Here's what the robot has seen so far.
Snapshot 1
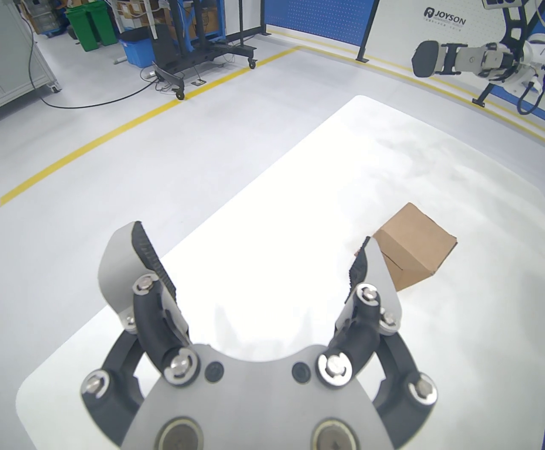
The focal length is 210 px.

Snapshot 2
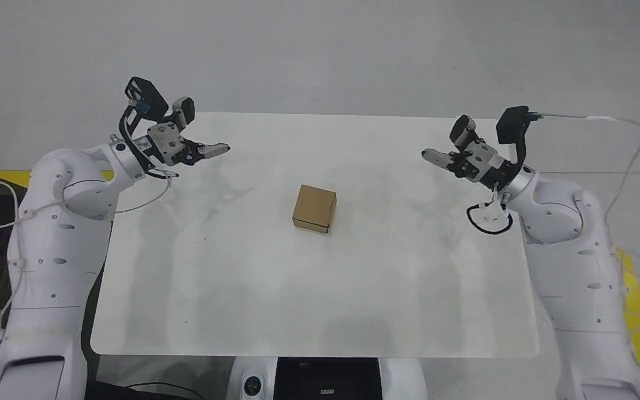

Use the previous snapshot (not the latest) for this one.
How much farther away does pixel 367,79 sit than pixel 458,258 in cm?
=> 182.6 centimeters
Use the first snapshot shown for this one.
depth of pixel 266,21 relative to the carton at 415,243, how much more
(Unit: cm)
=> 250.4 centimeters
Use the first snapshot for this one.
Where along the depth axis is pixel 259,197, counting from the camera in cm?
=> 38.5 centimeters
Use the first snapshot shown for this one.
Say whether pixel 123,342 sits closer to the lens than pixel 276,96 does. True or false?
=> true
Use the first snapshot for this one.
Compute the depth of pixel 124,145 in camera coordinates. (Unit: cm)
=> 140.0 centimeters
